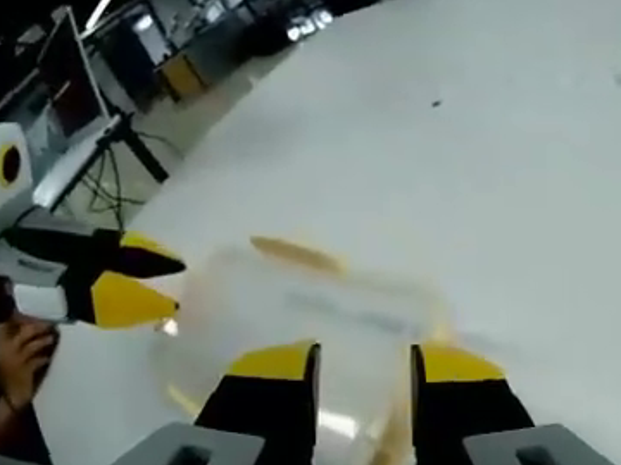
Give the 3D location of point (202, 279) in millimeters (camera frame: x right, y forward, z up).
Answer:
(-113, 372, -51)

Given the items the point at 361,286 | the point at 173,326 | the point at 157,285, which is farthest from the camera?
the point at 157,285

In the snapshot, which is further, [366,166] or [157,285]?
[157,285]

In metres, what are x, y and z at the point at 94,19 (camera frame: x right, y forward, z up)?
(-3.537, 4.255, 3.104)

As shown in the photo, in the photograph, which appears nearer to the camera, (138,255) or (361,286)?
(138,255)

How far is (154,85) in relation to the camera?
15.589 feet

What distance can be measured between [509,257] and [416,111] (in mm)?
232

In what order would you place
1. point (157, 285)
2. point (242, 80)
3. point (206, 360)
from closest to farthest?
point (206, 360) < point (157, 285) < point (242, 80)

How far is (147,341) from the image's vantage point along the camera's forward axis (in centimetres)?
35.0

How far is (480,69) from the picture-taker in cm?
37.8

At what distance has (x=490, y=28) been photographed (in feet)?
1.45

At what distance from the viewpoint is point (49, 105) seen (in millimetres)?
760

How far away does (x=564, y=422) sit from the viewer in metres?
0.13

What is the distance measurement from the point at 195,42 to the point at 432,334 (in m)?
5.23

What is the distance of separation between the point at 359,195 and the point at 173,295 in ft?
0.75

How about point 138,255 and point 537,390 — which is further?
point 138,255

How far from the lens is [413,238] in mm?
268

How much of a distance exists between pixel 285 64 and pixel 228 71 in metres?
4.37

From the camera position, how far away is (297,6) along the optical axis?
4123 mm

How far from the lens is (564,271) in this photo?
184 millimetres

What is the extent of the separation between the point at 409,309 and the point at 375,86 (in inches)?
14.12

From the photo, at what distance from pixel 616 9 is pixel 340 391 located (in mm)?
604

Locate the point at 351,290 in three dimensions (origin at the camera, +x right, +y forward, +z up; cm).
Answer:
(2.9, 26.7, -4.3)
